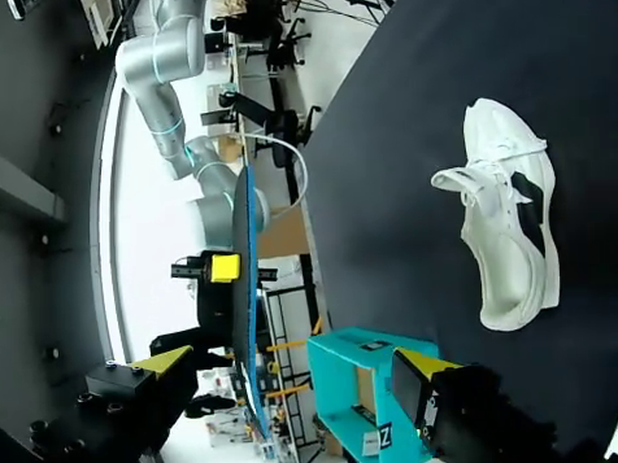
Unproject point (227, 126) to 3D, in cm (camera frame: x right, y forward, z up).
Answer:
(-103.9, 329.1, 138.8)

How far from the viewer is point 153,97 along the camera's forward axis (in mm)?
460

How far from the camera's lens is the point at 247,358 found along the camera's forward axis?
0.672ft

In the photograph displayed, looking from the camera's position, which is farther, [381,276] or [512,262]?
[381,276]

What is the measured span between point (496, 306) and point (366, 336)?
449mm

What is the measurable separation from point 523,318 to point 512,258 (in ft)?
0.228

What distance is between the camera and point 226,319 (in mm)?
329

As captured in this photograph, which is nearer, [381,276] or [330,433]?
[381,276]

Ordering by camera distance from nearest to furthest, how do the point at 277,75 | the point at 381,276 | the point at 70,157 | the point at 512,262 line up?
the point at 512,262
the point at 381,276
the point at 70,157
the point at 277,75

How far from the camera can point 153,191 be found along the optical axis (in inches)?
120.73

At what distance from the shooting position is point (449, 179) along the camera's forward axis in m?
0.235

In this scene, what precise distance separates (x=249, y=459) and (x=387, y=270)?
3.713m

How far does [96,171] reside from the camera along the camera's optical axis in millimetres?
2546

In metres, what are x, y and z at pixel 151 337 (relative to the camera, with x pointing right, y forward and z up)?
(-1.890, 2.719, -1.260)

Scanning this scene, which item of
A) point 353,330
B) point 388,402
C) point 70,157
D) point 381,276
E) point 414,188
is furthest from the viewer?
point 70,157

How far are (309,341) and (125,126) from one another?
3.981 meters

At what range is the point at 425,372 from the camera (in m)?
0.075

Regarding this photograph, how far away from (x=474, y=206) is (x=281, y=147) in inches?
93.47

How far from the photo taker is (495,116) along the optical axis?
258 millimetres

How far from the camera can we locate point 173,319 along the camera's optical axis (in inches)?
111.89

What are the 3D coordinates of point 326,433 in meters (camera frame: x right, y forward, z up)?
(0.252, 2.712, -2.486)

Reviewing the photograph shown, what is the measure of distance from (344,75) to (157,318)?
3.257 metres

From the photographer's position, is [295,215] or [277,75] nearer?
[295,215]
